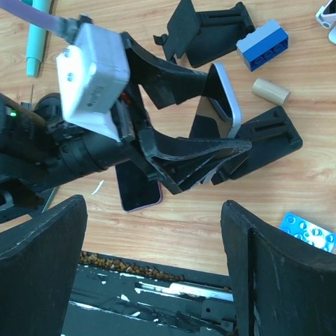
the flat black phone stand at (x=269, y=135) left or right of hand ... Right.
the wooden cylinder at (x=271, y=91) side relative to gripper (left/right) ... Right.
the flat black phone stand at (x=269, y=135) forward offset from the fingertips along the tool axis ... 20 cm.
